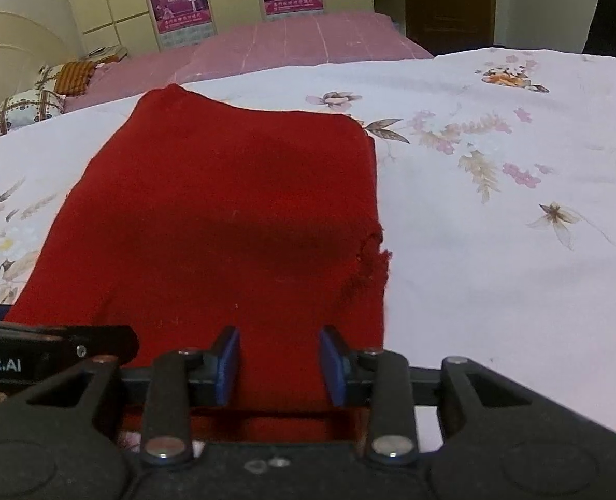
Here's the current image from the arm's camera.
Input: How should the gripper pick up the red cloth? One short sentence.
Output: Pinch a sound part of the near folded edge and lift slowly, keeping clear of the ragged spot on the right side.
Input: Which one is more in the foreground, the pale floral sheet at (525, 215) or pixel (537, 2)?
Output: the pale floral sheet at (525, 215)
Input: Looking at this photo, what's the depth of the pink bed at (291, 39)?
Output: 143.0 cm
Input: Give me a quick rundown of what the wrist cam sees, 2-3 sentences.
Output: A folded red cloth lies on a white sheet with a floral print, right in front of the gripper. Behind it there's a pink-covered surface, with some patterned fabric items at the left. Pink posters and a dark brown door-like panel are visible at the back.
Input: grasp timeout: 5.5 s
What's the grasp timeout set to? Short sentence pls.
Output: The grasp timeout is 5.5 s.
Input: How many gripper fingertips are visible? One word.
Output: Two
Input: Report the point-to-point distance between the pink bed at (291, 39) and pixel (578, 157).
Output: 142.2 cm
